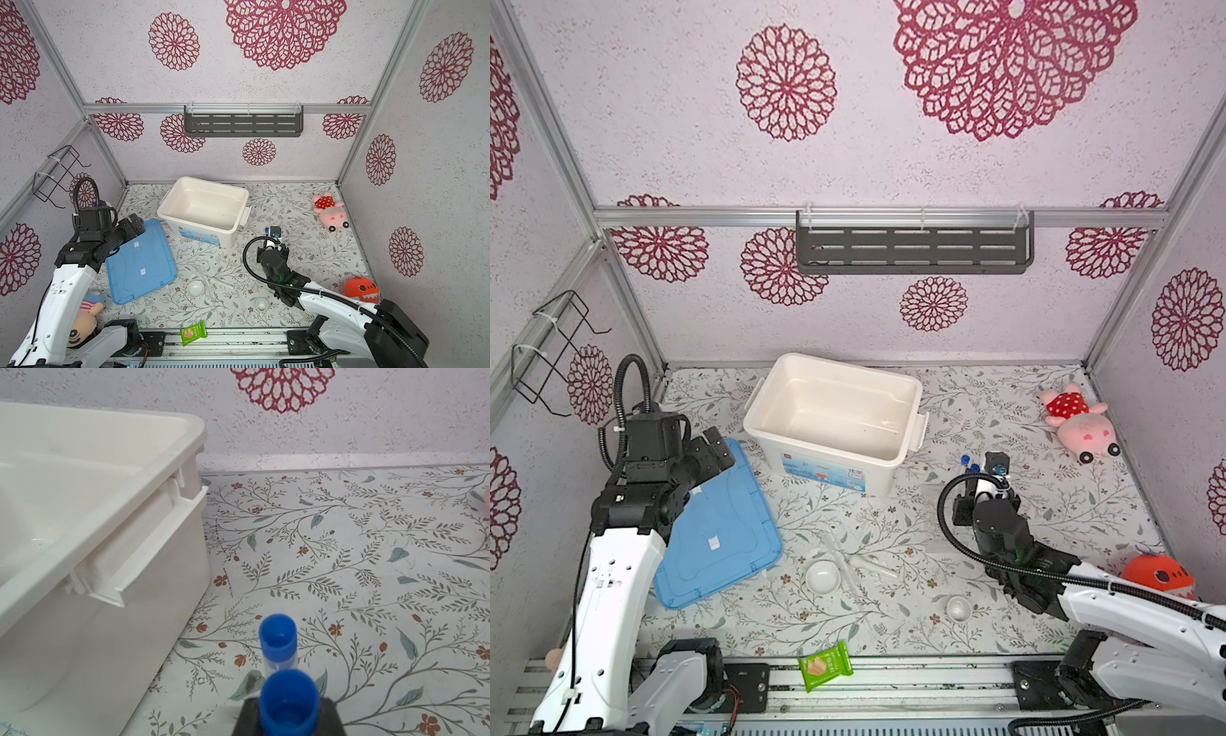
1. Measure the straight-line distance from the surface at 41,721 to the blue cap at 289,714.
Looks like 0.185m.
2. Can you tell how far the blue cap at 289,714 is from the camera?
Roughly 0.083m from the viewpoint.
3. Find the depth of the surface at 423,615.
0.302m.
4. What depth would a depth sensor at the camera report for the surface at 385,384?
Roughly 0.467m from the viewpoint.
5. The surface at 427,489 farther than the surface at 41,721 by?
Something like 0.242m.
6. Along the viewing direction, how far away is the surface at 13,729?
About 0.294m from the camera.
